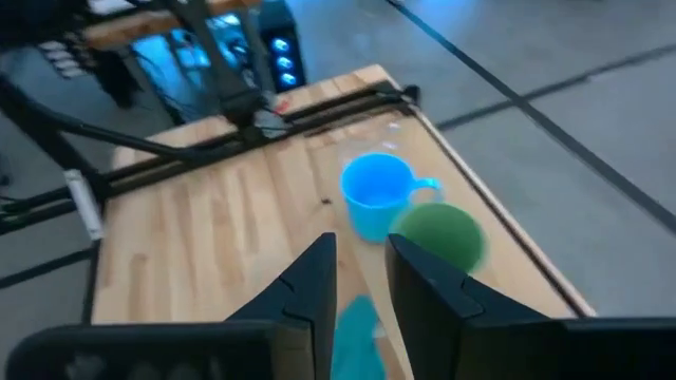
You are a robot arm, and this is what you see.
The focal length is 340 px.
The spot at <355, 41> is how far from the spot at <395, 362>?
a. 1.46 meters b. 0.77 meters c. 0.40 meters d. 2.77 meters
d
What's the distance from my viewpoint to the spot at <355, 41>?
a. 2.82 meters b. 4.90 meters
a
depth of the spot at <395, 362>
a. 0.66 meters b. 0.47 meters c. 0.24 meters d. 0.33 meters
b
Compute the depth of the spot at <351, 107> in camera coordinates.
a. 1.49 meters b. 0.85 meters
b
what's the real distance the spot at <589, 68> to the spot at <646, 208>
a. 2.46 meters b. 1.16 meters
b
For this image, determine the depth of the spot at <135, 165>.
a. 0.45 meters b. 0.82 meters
b
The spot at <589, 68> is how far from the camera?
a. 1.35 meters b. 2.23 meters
b
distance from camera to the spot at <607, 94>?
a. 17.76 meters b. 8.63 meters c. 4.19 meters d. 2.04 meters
d
